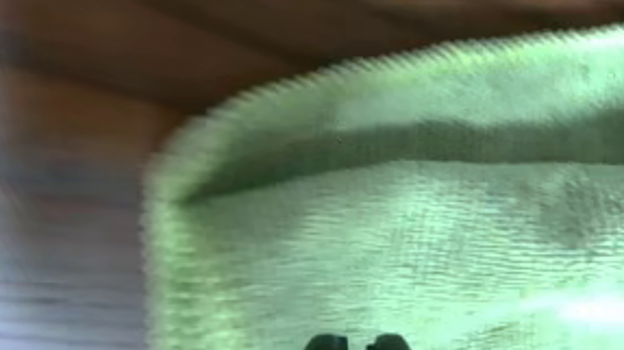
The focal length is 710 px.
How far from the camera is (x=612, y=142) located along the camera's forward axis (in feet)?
0.504

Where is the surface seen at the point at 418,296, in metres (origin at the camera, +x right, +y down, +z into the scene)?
(0.021, 0.024, 0.141)

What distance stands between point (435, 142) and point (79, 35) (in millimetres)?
70

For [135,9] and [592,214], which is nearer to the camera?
[135,9]

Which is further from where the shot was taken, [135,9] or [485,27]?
[485,27]

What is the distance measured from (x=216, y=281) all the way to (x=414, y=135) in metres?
0.047

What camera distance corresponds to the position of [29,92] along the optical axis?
0.117 m

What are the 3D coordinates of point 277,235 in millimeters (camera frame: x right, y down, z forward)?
(-6, 11, 132)

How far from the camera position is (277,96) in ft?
0.425

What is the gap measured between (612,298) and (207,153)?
3.78 inches

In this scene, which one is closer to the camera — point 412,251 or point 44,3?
point 44,3

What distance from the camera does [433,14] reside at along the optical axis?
0.450 feet

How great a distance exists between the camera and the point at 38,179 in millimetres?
121

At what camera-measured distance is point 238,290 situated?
132 millimetres

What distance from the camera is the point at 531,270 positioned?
146 millimetres

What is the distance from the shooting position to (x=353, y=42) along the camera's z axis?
13.3 cm

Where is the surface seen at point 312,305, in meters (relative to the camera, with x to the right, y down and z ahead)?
(0.000, 0.024, 0.135)

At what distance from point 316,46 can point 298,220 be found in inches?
1.28

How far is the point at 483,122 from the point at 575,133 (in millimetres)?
23

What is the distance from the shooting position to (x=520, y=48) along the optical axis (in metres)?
0.143
